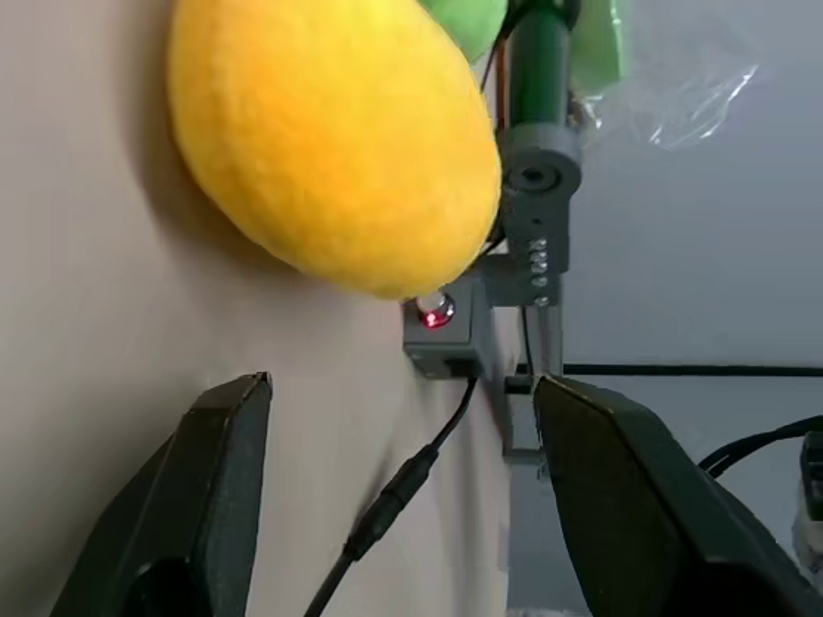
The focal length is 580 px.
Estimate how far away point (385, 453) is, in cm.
23.5
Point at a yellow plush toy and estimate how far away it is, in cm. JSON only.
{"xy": [332, 126], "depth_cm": 9.1}
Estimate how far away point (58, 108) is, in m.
0.085
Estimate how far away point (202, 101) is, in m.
0.091
